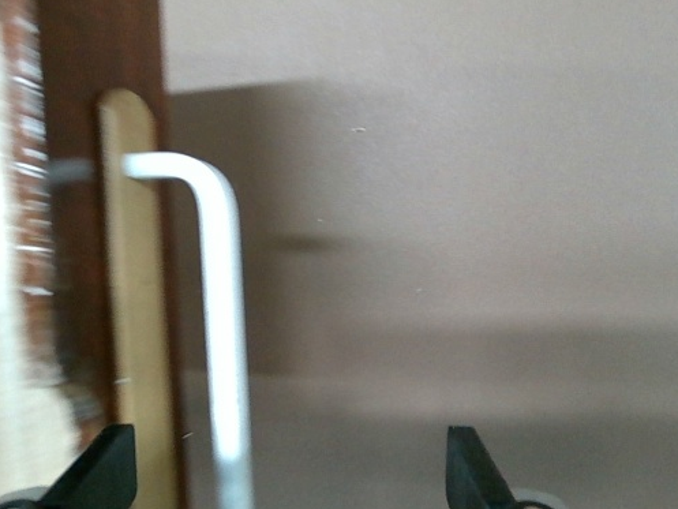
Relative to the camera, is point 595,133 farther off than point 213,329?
yes
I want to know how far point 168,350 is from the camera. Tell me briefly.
184 millimeters or so.
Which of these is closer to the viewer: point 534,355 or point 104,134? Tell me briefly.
Point 104,134, it seems.
